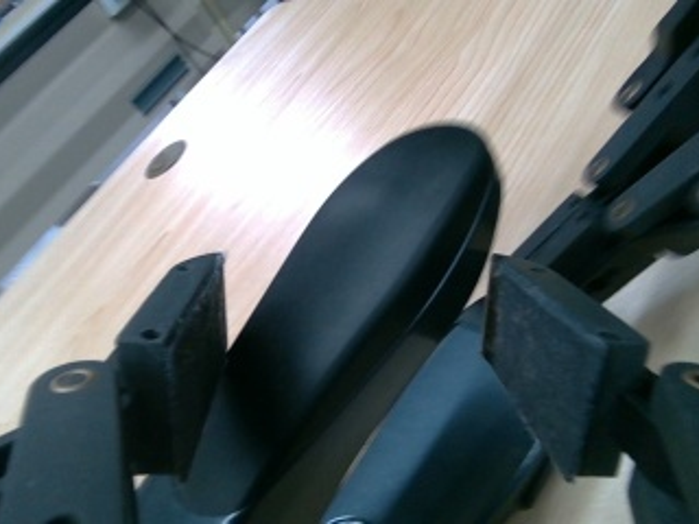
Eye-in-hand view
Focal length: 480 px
Of the surface at [289, 64] and the surface at [647, 223], the one sitting further away is the surface at [289, 64].
Of the surface at [529, 343] and the surface at [673, 378], the one sitting further away is the surface at [529, 343].
Of the surface at [389, 479] and the surface at [278, 232], the one sitting further away is the surface at [278, 232].
In this image, the depth of the surface at [483, 463] is roughly 146 millimetres.
The vector from the surface at [289, 64] to the surface at [389, 479] has a length of 376 millimetres.
